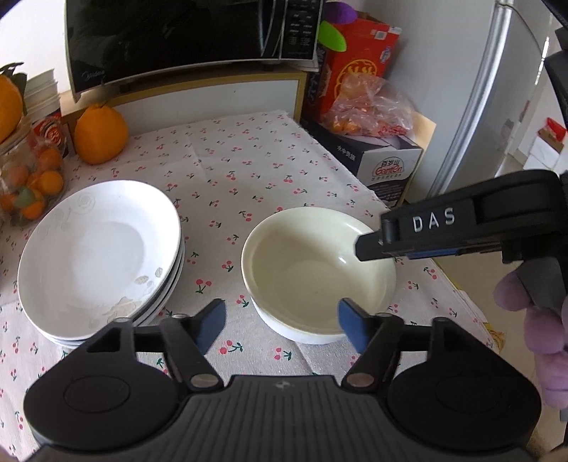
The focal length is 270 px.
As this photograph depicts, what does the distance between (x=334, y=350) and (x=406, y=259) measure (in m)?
0.14

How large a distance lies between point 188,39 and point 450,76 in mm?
664

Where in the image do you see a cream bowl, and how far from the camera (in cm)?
[312, 263], 21.6 cm

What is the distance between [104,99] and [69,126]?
0.281 ft

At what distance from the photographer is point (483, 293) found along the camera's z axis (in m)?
0.74

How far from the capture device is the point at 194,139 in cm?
40.8

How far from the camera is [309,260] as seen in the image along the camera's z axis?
0.711 ft

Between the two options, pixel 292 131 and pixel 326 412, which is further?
pixel 292 131

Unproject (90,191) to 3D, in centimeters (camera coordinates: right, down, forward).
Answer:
(-20.8, -5.3, 22.9)

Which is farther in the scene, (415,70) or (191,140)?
(415,70)

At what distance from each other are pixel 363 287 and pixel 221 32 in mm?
444

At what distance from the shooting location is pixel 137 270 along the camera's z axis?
0.20m

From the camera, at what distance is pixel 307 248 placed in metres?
0.22

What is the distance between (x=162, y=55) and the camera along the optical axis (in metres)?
0.32

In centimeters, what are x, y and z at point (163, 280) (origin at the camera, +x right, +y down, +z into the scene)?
(-8.5, 2.9, 17.5)

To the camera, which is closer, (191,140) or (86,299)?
(86,299)

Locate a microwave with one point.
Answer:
(178,36)

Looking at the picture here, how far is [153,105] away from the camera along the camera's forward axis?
16.05 inches

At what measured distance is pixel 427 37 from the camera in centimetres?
50.7
